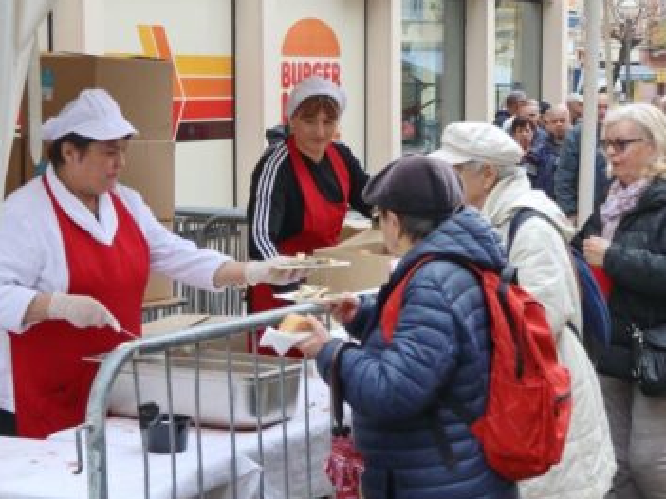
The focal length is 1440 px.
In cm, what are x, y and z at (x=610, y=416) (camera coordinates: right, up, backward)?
(105, -63, -547)

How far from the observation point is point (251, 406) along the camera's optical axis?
13.7 ft

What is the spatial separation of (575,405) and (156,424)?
1.45 meters

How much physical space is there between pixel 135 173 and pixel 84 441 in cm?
342

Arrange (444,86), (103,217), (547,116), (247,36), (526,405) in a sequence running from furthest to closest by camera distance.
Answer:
(444,86) > (247,36) > (547,116) > (103,217) > (526,405)

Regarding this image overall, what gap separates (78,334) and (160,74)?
121 inches

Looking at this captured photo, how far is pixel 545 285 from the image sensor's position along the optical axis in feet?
14.8

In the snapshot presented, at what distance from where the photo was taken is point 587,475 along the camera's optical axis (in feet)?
15.3

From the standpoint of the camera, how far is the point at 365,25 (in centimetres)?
1795

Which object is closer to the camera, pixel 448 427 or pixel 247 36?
pixel 448 427

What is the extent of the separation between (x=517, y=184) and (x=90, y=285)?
4.70 feet

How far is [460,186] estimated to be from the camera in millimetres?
4019

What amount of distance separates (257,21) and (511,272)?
11.7 meters

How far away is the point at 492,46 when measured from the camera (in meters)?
21.1

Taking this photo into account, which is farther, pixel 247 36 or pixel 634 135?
pixel 247 36

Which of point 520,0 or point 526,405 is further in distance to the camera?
point 520,0

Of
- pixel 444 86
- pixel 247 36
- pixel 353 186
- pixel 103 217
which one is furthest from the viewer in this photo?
pixel 444 86

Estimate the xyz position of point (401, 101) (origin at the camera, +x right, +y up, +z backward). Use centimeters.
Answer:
(89, 193, -1879)

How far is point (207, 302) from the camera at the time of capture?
335 inches

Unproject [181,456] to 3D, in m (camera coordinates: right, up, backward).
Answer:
(-0.41, -0.56, -3.91)

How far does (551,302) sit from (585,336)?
758mm

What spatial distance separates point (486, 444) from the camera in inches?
150

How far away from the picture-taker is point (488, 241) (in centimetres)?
388
